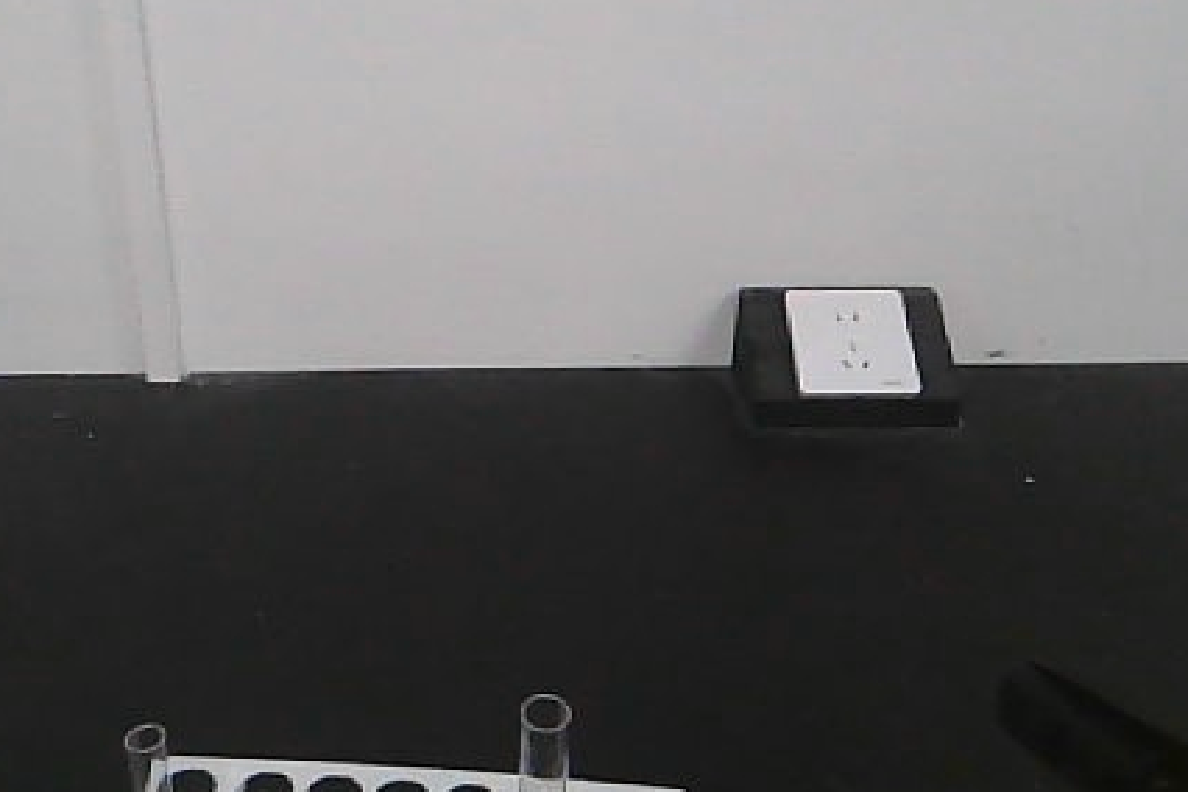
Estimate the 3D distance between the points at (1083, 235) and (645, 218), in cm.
33.1
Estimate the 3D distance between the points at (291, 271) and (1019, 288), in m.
0.55
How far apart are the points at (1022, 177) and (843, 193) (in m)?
0.13
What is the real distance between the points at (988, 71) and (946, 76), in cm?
3.0
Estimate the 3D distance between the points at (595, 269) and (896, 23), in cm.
27.5
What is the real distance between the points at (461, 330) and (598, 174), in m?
0.16
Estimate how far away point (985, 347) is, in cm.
106.2
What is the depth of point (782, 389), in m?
0.97
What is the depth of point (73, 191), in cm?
99.0
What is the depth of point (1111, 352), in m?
1.06
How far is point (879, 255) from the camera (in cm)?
102.2
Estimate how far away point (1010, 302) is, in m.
1.05
